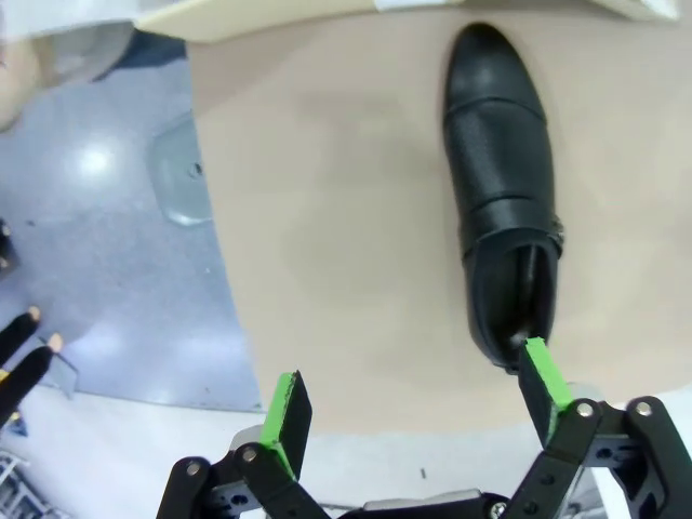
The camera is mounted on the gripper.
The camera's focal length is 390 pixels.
Estimate, in the real 3D scene, the distance from pixel (93, 309) to pixel (77, 223). Measure in inches. No need to be exact.
17 in

From where this photo was taken, how far away is pixel (424, 93) (inches)? No need to be exact.
12 in

What's the distance between pixel (324, 29) and pixel (350, 395) (inches)? No need to be exact.
15 in

Need the farther of pixel (93, 309) and pixel (434, 143) from the camera.
Pixel (93, 309)

Is the camera closer to pixel (324, 29) than to pixel (77, 223)? Write 1 for yes and 0 for no.
1

At what distance from the camera does pixel (337, 391) appear (inches)? No need to be exact.
17 in

Can you tell if pixel (350, 395) is more than 30 in away from the camera? Write 1 for yes and 0 for no.
0

What's the 3D distance pixel (337, 391) to pixel (424, 93) (inches)? No need to be exact.
13 in

